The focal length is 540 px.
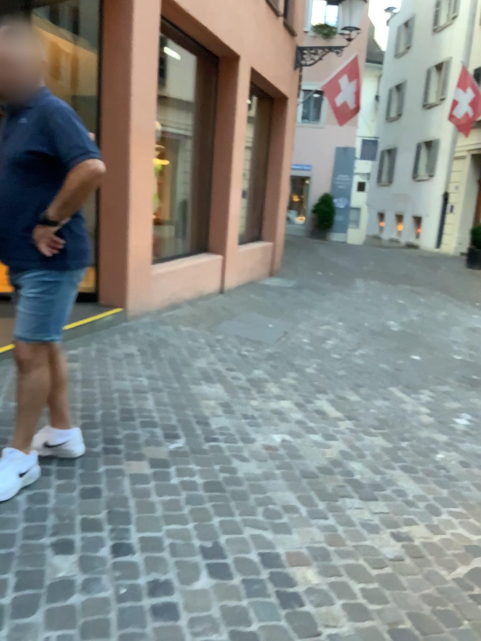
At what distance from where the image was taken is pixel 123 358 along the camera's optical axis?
390 centimetres

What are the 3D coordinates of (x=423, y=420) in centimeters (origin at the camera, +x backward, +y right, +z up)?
(-367, 126, -73)

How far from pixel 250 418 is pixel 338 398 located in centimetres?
92

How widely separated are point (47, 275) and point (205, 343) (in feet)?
8.57

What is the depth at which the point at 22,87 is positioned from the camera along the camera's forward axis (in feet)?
6.27

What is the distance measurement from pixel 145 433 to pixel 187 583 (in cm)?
111

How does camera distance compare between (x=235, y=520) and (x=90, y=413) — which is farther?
(x=90, y=413)

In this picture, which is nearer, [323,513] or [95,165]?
[95,165]

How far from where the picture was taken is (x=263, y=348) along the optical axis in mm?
4742

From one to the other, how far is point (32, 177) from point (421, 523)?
7.10 ft

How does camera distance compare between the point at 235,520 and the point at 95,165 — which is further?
the point at 235,520

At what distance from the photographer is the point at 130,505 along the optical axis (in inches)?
81.6

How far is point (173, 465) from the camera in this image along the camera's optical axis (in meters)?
2.44

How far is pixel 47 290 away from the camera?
2045mm

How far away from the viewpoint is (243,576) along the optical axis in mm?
1790

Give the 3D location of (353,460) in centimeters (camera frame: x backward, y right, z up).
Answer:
(-286, 61, -79)

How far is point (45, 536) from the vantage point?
6.00 ft

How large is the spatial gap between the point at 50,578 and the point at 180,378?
2.07 metres

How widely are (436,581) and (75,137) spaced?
2.10 m

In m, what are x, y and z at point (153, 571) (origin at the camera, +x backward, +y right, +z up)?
(-1.74, -0.28, -0.84)

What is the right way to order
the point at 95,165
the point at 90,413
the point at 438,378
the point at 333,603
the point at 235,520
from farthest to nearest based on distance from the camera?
1. the point at 438,378
2. the point at 90,413
3. the point at 235,520
4. the point at 95,165
5. the point at 333,603

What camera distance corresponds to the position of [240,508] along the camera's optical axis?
86.5 inches

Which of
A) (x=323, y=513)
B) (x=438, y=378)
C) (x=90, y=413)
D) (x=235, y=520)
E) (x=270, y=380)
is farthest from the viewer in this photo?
(x=438, y=378)
